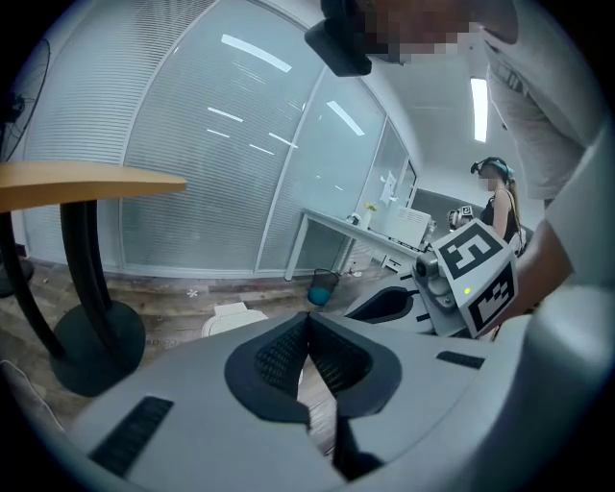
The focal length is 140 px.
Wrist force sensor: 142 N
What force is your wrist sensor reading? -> My wrist force sensor reads 142 N.
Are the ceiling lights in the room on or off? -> They are on.
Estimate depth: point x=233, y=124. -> The camera is 0.71 m from point x=233, y=124.
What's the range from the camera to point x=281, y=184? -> Estimated at 1.10 m.
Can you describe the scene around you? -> I'm in an indoor room with large glass panels, a wood-patterned floor and a wooden-topped table on the left. A person in a light top with a headset leans in close on the right, next to a device with black-and-white square markers. Farther back, another person wearing a headset stands near a long white table with items on it.
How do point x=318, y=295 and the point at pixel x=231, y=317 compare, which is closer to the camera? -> The point at pixel x=231, y=317.
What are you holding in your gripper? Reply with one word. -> Nothing
